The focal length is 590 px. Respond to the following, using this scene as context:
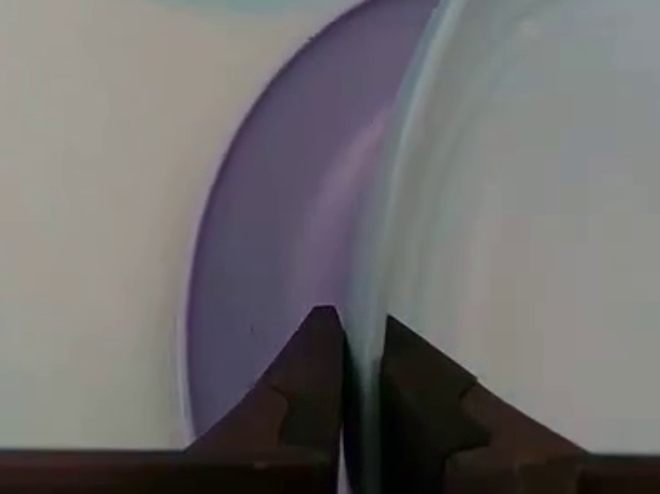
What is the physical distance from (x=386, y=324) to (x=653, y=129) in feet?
0.317

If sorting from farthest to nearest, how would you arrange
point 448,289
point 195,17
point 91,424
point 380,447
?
1. point 195,17
2. point 91,424
3. point 448,289
4. point 380,447

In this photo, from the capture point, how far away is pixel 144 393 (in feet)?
0.562

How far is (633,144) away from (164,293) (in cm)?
13.5

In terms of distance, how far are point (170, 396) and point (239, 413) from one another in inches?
4.56

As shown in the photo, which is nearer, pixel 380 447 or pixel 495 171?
pixel 380 447

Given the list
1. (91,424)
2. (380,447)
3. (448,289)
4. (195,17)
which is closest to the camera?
(380,447)

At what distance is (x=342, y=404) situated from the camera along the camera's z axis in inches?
2.92

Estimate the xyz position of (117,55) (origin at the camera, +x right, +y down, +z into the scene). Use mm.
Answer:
(-72, -65, 191)

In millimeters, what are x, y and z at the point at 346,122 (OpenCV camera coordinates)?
(5, -44, 208)

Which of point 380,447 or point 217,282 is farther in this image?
point 217,282

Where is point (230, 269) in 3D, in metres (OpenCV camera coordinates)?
(-0.032, 0.007, 0.186)

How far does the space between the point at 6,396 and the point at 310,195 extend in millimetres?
110

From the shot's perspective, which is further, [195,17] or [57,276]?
[195,17]

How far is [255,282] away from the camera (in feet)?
0.616

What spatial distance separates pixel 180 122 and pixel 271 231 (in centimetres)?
4.8

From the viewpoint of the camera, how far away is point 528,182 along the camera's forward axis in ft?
0.443

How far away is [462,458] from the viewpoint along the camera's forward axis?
58mm

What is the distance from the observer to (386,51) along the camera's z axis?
0.219 m

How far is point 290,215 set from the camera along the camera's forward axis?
196mm

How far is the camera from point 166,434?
0.557ft

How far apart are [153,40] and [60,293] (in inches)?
3.57

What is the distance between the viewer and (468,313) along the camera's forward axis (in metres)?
0.131
